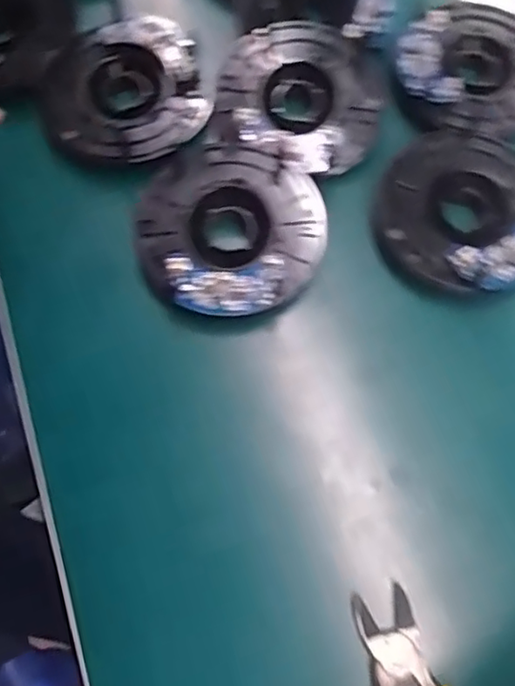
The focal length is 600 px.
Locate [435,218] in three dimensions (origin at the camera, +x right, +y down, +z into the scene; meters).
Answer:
(0.103, -0.072, 0.347)

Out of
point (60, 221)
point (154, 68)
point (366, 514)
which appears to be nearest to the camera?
point (366, 514)

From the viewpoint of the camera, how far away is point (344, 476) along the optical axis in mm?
317

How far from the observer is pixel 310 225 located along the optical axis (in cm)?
34.2

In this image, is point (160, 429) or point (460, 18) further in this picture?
point (460, 18)

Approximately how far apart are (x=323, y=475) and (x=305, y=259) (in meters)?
0.118

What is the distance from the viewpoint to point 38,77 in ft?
1.203

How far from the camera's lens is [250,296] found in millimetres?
326

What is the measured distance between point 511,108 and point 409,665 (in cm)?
31.9

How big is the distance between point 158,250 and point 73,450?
123mm

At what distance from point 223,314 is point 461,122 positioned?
18.9 centimetres

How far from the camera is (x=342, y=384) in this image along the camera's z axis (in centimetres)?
33.7

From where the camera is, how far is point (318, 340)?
0.343 m

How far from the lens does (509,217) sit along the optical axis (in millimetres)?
344

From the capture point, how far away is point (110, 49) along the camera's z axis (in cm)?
37.5

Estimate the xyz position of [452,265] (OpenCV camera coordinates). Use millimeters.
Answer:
(107, -43, 329)

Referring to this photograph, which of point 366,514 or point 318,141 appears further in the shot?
point 318,141

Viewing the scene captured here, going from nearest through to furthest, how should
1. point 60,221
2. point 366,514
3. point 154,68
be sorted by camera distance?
point 366,514 < point 60,221 < point 154,68

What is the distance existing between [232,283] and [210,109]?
0.396 ft

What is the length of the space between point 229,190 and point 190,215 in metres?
0.027

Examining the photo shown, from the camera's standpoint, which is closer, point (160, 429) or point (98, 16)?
point (160, 429)

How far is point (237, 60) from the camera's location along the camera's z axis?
1.212ft

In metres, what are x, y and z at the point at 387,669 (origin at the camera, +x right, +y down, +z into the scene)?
(0.060, 0.152, 0.282)
